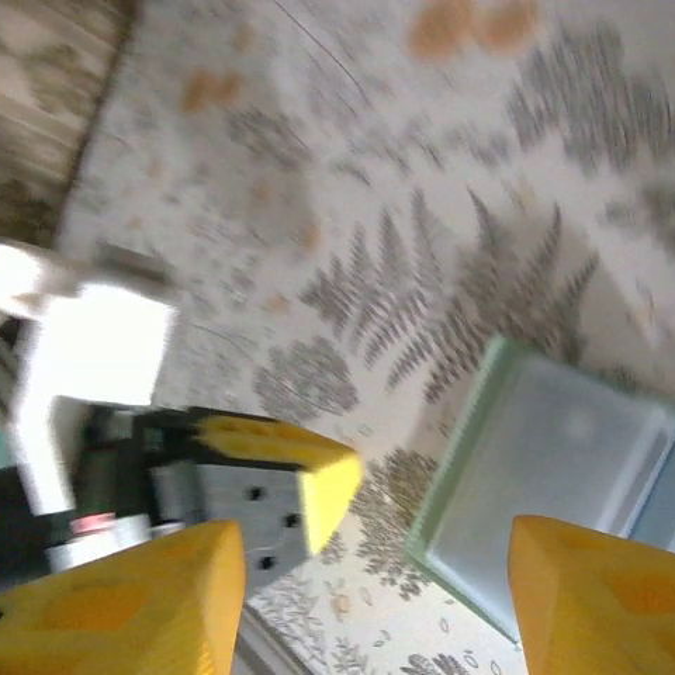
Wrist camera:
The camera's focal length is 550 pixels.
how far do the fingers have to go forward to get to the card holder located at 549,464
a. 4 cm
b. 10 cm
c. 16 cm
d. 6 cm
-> b. 10 cm
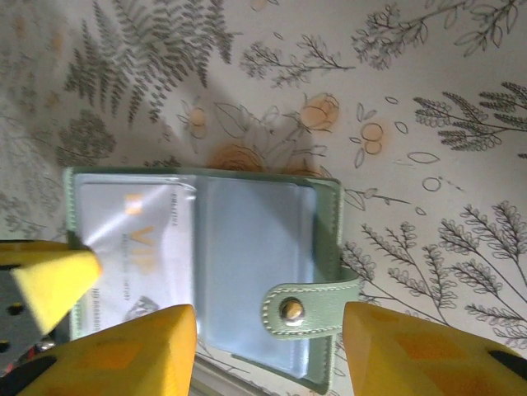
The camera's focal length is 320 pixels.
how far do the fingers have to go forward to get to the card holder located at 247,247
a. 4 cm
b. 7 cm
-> b. 7 cm
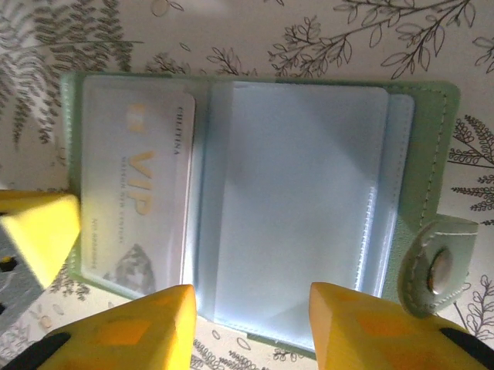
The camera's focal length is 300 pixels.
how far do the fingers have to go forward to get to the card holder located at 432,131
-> 2 cm
